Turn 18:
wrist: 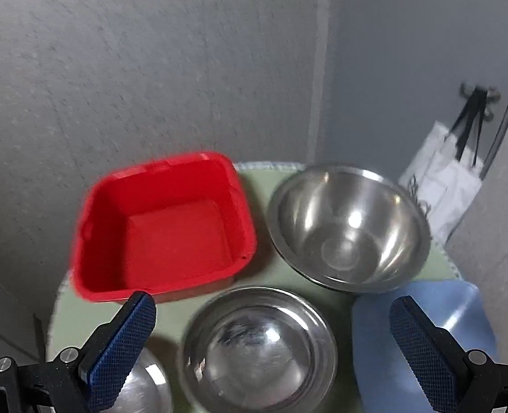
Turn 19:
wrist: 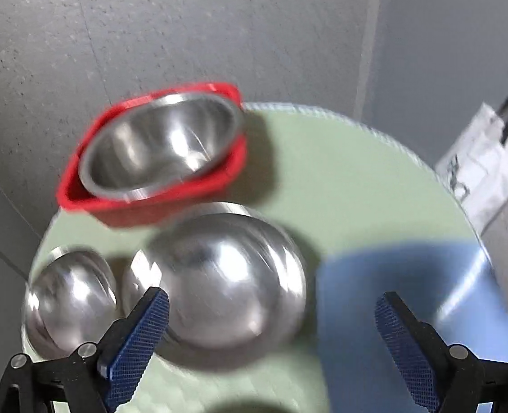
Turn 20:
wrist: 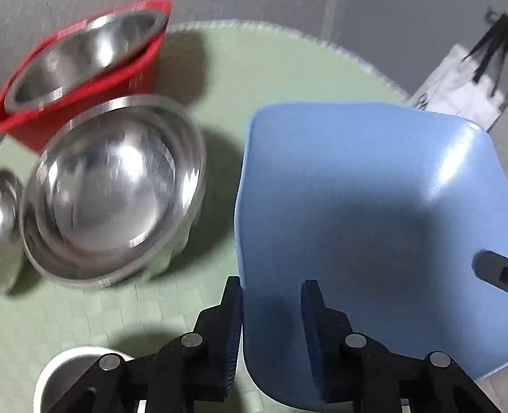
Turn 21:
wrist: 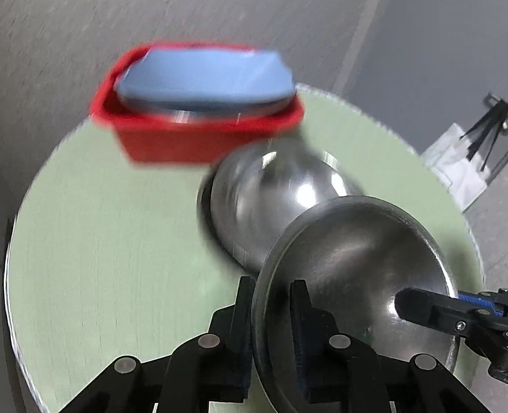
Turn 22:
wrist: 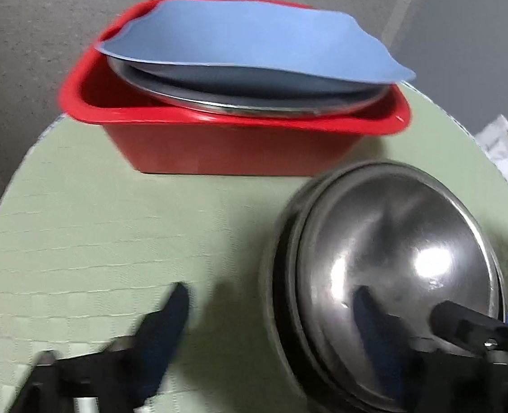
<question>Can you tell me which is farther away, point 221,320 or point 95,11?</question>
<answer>point 95,11</answer>
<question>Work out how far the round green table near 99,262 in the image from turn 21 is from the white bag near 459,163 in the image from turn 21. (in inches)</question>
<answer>39.2 inches</answer>
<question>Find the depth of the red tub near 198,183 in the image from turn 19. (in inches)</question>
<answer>10.0 inches</answer>
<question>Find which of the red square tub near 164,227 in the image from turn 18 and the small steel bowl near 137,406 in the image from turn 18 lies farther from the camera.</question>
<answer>the red square tub</answer>
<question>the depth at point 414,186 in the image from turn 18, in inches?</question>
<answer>36.5 inches</answer>
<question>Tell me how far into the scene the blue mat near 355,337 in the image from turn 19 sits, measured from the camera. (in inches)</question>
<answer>8.6 inches</answer>
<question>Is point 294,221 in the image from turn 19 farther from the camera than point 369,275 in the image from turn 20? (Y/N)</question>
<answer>Y</answer>
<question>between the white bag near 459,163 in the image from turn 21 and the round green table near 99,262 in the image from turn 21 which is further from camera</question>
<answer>the white bag</answer>
